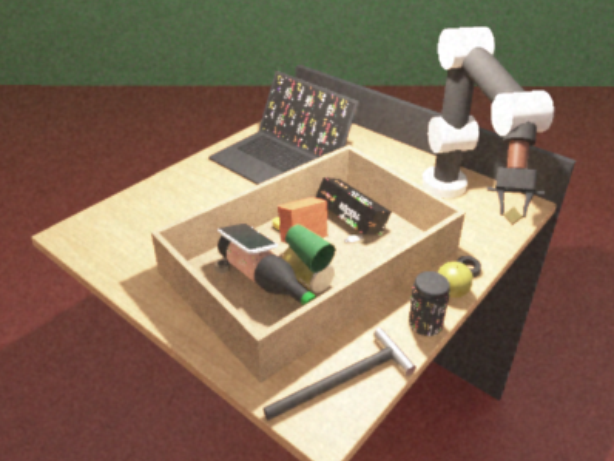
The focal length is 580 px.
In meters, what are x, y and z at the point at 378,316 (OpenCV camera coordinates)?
(0.155, 0.184, 1.264)

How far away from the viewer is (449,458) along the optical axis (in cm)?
196.0

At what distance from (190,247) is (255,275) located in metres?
0.216

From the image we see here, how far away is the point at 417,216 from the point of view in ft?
4.860

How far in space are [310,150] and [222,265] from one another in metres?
0.558

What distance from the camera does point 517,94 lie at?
4.222 ft

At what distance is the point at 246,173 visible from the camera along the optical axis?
5.511 ft

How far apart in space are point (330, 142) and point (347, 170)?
0.444 feet

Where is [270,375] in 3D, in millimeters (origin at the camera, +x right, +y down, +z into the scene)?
(-68, 276, 1141)

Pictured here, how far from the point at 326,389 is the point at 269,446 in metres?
1.002

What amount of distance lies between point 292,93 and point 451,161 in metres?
0.547

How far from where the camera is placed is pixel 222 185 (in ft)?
5.417

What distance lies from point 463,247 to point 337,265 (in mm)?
326

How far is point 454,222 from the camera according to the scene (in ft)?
4.417

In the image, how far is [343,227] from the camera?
59.07 inches

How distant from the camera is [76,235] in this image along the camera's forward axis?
1477mm

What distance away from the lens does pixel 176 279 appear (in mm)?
1285

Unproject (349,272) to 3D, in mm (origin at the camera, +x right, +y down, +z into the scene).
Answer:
(100, 96, 1369)
